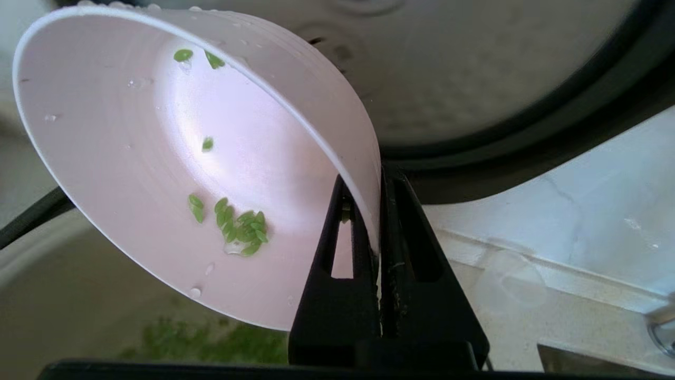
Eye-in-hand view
Q: Along the viewing direction, how far away is the spot at pixel (615, 363)?
A: 46.2 cm
